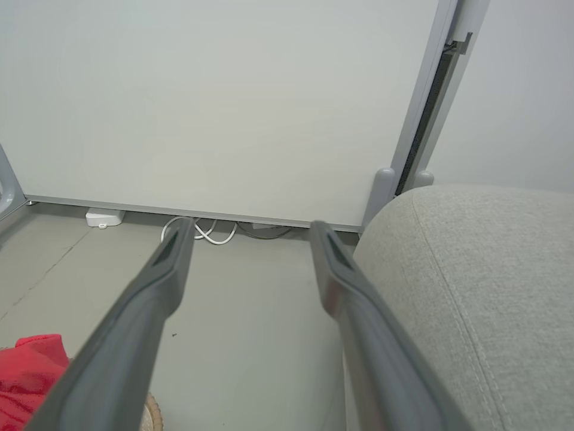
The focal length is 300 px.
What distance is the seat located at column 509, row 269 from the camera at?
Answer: Its depth is about 25.0 cm.
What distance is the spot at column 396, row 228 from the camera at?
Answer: Its depth is about 35.6 cm.
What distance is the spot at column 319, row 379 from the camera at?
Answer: Its depth is about 51.3 cm.
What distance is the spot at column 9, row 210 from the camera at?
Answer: Its depth is about 69.3 cm.
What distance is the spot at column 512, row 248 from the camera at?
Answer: Its depth is about 27.0 cm.
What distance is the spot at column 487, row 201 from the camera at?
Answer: Its depth is about 34.3 cm.
